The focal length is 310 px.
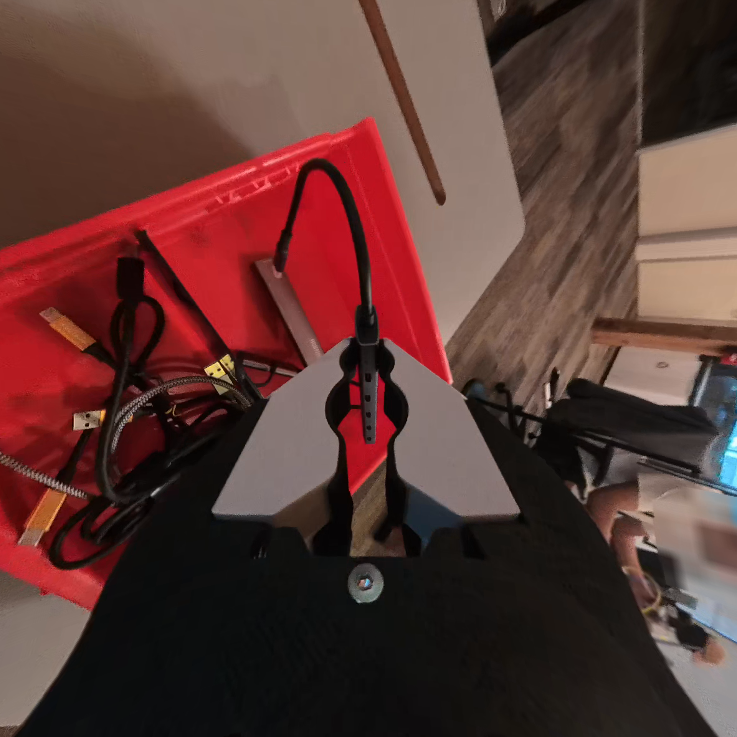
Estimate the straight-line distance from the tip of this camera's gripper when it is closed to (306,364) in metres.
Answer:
0.146

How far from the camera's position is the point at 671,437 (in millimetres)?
1405

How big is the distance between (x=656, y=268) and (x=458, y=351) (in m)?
3.404

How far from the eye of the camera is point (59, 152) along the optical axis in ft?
0.581

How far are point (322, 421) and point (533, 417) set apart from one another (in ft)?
5.785

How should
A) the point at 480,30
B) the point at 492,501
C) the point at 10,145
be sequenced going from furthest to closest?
1. the point at 480,30
2. the point at 10,145
3. the point at 492,501

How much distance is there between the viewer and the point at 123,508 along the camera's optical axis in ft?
0.621

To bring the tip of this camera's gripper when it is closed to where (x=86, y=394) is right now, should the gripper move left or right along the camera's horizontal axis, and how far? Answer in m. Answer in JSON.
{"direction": "left", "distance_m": 0.185}

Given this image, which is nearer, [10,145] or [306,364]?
[10,145]

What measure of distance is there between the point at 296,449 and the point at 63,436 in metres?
0.217

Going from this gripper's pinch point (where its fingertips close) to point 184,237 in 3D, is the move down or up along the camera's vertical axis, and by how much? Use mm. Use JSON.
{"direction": "up", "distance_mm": 80}

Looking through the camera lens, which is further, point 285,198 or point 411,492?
point 285,198

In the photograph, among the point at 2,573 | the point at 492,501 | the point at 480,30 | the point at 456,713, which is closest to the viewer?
the point at 456,713

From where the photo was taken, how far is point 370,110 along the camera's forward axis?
29.7 centimetres

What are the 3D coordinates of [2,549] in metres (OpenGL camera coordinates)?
(-0.185, -0.092, -0.157)

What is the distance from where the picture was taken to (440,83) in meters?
0.345

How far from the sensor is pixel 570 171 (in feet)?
6.970

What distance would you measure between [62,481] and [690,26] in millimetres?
4110

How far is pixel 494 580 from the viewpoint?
0.050 metres

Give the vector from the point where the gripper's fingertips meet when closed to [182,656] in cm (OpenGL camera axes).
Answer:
(-2.5, -5.3, 11.1)

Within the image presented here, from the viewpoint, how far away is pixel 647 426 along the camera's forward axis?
1452 mm

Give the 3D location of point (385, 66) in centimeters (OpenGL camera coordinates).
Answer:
(1.7, 29.3, -29.9)

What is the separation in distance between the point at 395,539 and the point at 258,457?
71.97 inches

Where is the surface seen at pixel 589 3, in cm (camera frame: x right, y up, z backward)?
(131.9, 218.1, -184.7)

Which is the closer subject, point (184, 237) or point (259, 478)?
point (259, 478)

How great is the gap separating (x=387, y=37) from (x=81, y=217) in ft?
1.024

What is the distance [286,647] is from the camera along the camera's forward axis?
44 mm
